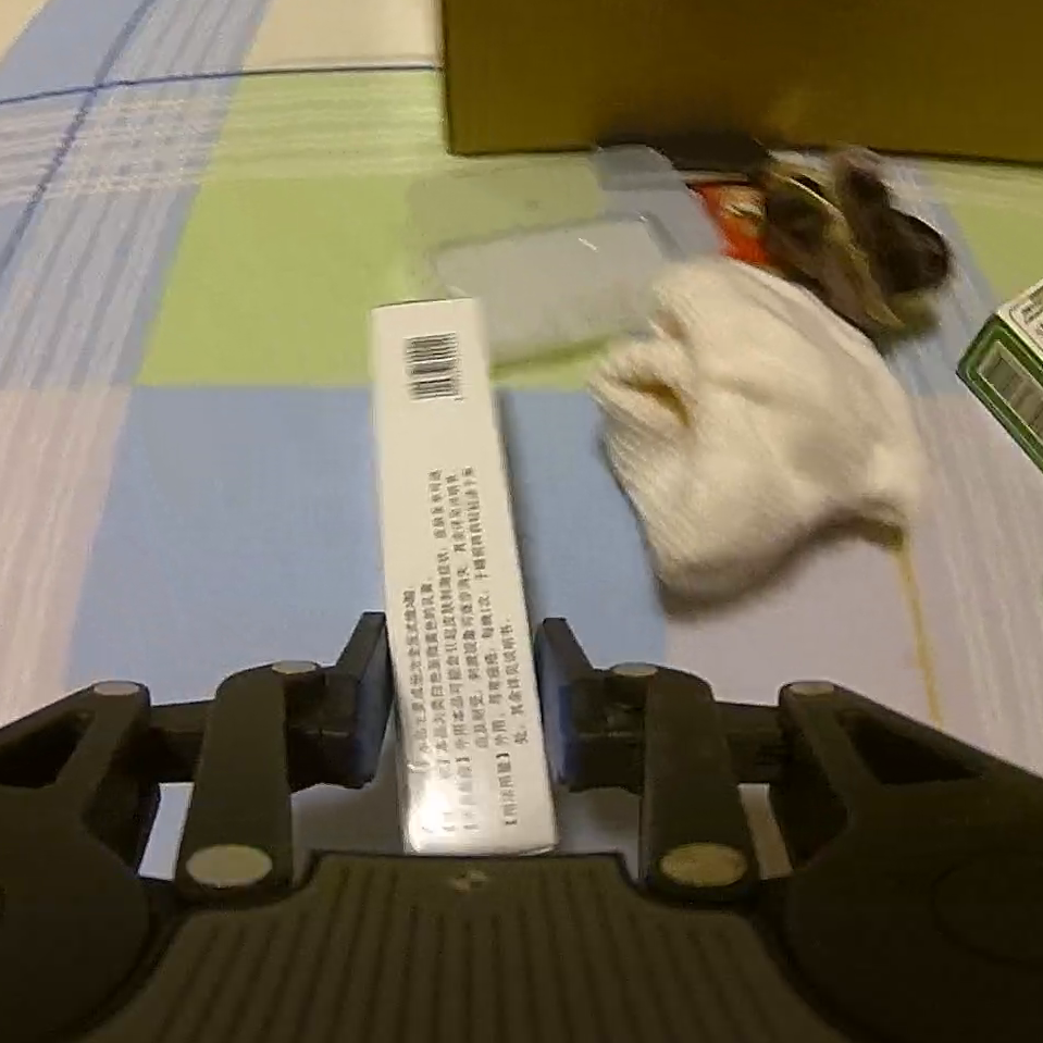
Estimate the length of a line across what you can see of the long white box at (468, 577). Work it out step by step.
Actual span ≈ 2.5 cm
Edge pixels: (384, 585), (523, 572)
Apparent span = √((523 − 384)² + (585 − 572)²) = 140 px
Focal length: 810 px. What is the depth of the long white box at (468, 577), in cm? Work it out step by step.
Depth = focal length × actual span / apparent span = 810 × 2.5 / 140 = 14.5 cm
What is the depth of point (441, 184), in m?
0.275
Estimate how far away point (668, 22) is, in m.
0.235
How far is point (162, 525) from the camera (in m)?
0.203
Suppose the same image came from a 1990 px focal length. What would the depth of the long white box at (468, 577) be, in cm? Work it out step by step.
Depth = focal length × actual span / apparent span = 1990 × 2.5 / 140 = 35.5 cm
